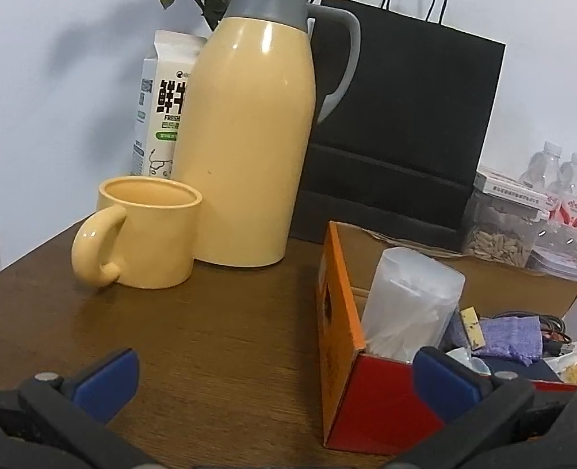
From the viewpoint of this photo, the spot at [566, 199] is 23.5 inches away.
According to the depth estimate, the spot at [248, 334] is 13.0 inches from the camera.
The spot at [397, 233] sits 22.0 inches from the camera.
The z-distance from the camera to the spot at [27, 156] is 27.2 inches.
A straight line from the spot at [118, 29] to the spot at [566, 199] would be 31.0 inches long.
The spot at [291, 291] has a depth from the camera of 16.3 inches.
